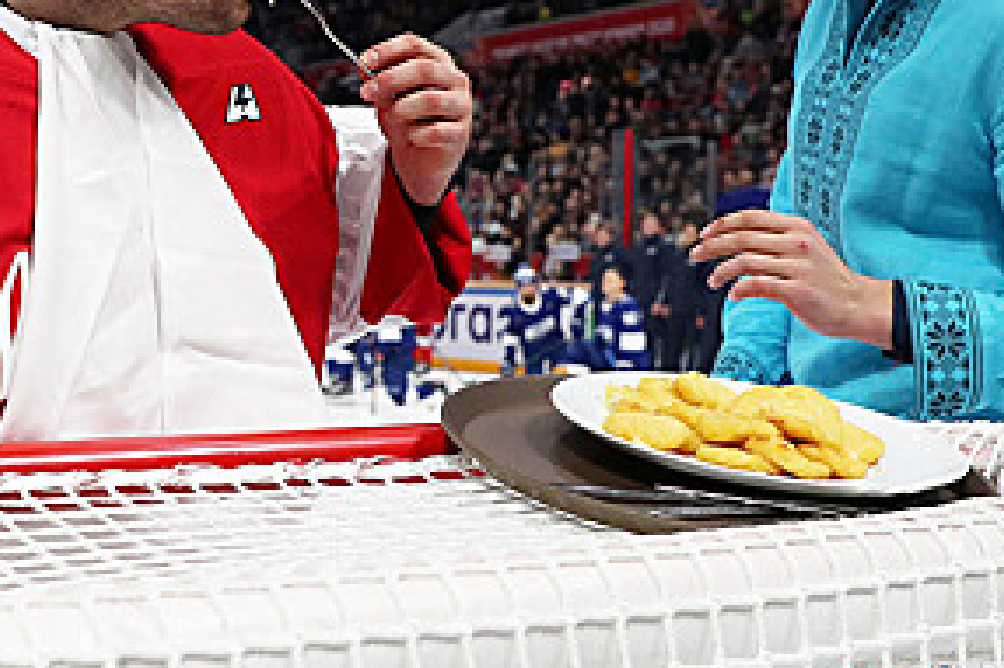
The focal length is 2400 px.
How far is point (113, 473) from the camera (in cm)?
152.0
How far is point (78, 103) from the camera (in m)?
1.850
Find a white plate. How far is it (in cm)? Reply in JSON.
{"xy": [883, 480], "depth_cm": 146.5}
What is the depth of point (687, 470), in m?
1.502
